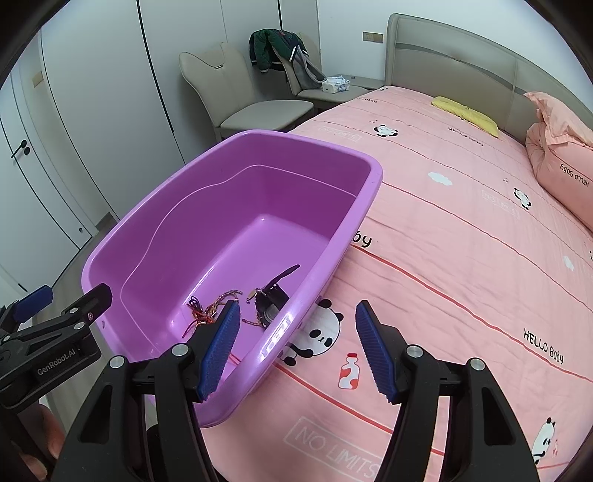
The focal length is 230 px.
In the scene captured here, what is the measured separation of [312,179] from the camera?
1.150 feet

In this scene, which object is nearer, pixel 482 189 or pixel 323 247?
pixel 323 247

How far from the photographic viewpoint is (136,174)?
94.5 cm

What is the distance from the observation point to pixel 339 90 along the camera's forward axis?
1.106 m

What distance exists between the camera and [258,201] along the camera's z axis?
439mm

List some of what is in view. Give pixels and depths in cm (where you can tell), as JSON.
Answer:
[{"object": "yellow cloth", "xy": [467, 112], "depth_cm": 89.6}, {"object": "pink pillow", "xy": [563, 159]}, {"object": "pink panda-print bedspread", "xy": [463, 259], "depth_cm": 37.9}]

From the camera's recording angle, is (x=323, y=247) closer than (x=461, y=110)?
Yes

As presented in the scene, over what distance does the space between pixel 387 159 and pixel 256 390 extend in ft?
2.136

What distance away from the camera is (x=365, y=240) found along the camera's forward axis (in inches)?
16.44

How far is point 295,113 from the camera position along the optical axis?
3.081 feet

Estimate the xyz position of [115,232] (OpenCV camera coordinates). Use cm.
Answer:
(-23.1, -2.6, 21.8)

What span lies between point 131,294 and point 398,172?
65.4 cm

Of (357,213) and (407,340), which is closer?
(357,213)

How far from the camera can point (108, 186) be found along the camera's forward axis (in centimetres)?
83.0

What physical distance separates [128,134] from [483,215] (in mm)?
1465

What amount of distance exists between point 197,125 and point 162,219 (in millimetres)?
1132

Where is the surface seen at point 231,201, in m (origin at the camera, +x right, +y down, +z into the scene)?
(-0.119, -0.092, 0.390)

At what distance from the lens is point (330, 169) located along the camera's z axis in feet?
1.049
